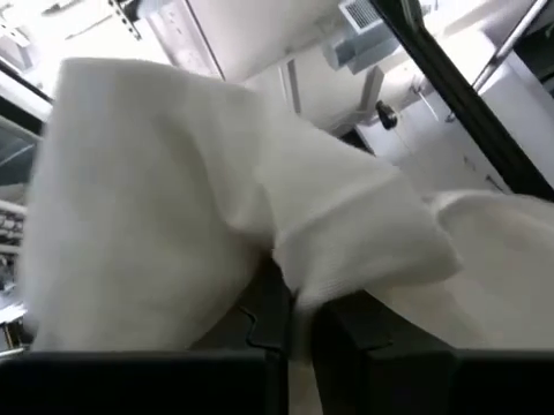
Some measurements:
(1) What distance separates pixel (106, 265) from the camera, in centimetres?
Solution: 10.7
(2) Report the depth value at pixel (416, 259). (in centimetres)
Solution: 8.8
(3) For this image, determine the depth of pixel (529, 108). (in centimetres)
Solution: 384.1
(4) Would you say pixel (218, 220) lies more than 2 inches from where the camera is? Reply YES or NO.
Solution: YES
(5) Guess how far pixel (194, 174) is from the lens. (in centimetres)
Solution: 11.4
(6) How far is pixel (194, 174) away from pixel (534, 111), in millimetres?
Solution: 4632
